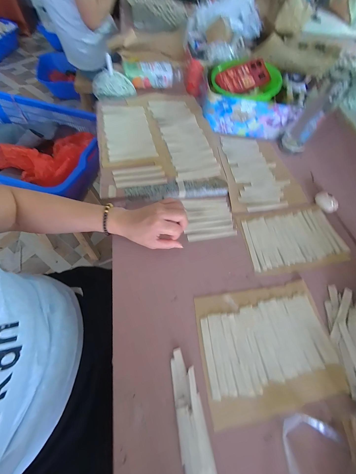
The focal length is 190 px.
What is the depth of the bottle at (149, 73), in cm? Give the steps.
Edge pixels: (124, 74), (183, 75)
Actual span: about 19.9 cm
Span in pixels = sqrt((183 - 124)^2 + (75 - 74)^2) = 59 px
Distance = focal length * actual span / span in pixels = 190 * 19.9 / 59 = 64.1 cm
